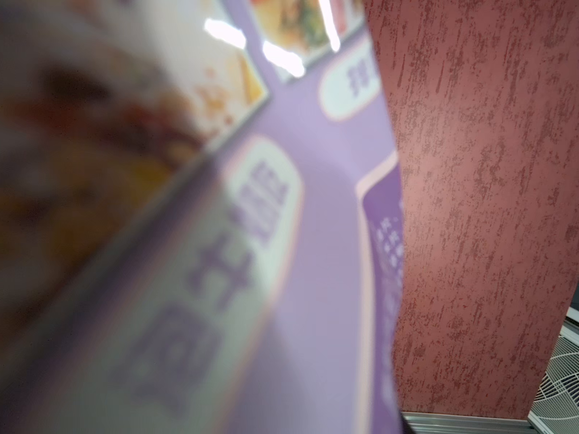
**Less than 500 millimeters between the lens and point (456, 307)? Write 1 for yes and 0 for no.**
0

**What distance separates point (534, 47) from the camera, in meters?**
0.499 meters

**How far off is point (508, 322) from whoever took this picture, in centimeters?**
63.5 centimeters

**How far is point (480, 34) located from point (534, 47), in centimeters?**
12.7 centimeters

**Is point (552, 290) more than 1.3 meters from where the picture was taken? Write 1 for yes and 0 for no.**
0

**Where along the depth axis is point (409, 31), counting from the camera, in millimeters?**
497 millimeters

